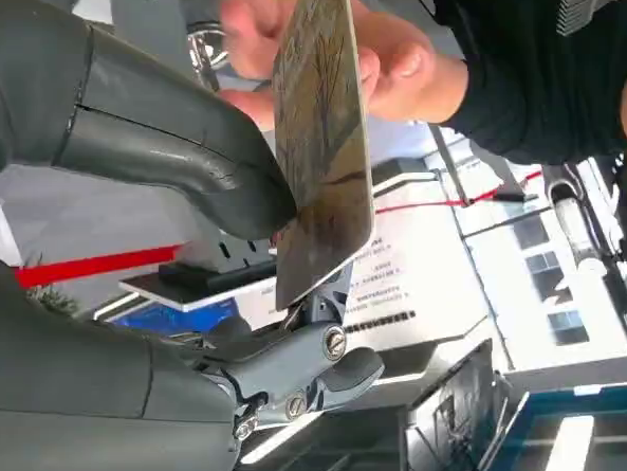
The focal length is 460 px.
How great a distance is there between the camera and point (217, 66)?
203.9 cm

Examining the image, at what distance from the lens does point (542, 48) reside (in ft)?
2.35

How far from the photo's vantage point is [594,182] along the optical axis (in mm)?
1818

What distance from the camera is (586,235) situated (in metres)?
1.73

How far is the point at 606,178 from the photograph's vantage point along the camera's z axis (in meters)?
1.79

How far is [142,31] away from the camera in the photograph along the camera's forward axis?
52.68 inches
